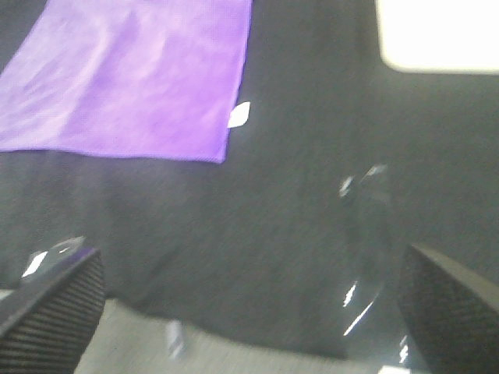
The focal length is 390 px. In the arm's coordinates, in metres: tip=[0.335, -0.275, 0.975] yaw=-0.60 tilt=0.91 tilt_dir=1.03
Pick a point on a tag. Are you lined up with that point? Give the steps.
Tag: pixel (239, 114)
Going straight down, the gripper lands at: (263, 358)
Gap right in the picture ≈ -0.020 m
Gap up in the picture ≈ 0.251 m
Picture right, in the arm's axes = (cos(yaw), sin(yaw)) = (cos(-0.60), sin(-0.60)) = (0.825, -0.565)
Picture up, in the arm's axes = (-sin(yaw), cos(yaw)) = (0.565, 0.825)
Move = gap right × picture right + gap up × picture up = -0.020 × (0.825, -0.565) + 0.251 × (0.565, 0.825) = (0.125, 0.218) m
Target = tip + move = (0.335, -0.275) + (0.125, 0.218) = (0.460, -0.057) m
Distance to move = √(0.125² + 0.218²) = 0.251 m
Lined up (within 0.02 m)? 0.251 ≥ 0.02, so no
